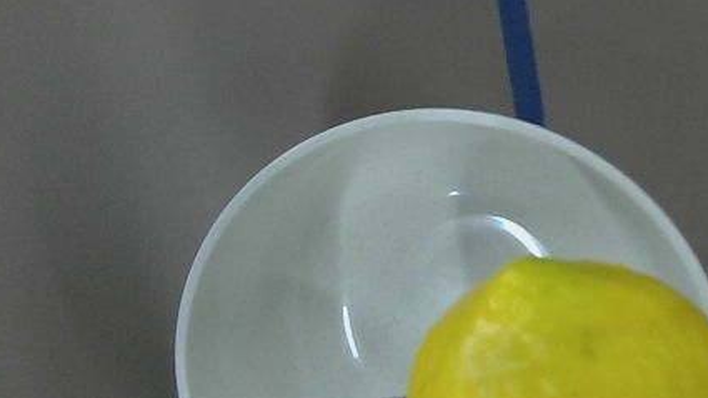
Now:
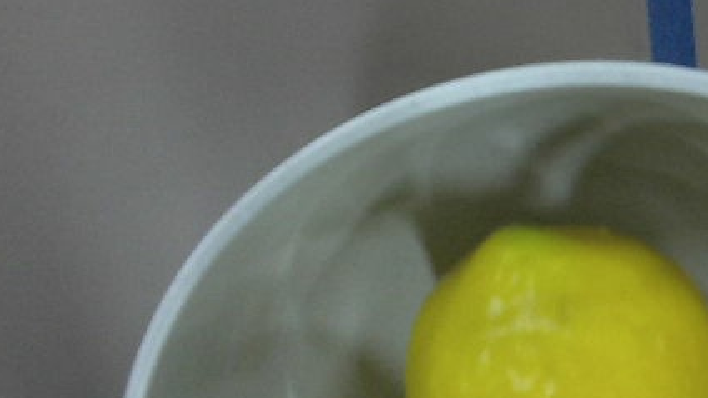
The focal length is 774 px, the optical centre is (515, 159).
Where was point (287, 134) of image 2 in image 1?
[276, 157]
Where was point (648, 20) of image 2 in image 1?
[511, 74]
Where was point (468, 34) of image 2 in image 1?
[394, 87]
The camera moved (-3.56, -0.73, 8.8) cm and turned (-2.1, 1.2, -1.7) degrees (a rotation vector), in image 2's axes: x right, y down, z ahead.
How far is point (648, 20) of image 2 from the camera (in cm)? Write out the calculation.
In image 1: (511, 74)
Lens distortion: small
Corrected for the turn = (511, 74) rotated by (2.1, -1.2, 1.7) degrees = (498, 45)
Parallax in x = 498 − 648 = -150 px
Pixels from centre = 498 − 515 = -17 px
Depth = (focal length × move right − pixels from centre × move ahead) / parallax = (774 × (-3.56) − (-17) × 8.8) / (-150) = (-2755.44 − (-149.6)) / (-150) = -2605.84 / (-150) = 17.4 cm
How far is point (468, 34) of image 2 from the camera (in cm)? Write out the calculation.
In image 1: (394, 87)
Lens distortion: small
Corrected for the turn = (394, 87) rotated by (2.1, -1.2, 1.7) degrees = (379, 54)
Parallax in x = 379 − 468 = -89 px
Pixels from centre = 379 − 515 = -136 px
Depth = (focal length × move right − pixels from centre × move ahead) / parallax = (774 × (-3.56) − (-136) × 8.8) / (-89) = (-2755.44 − (-1196.8)) / (-89) = -1558.64 / (-89) = 17.5 cm
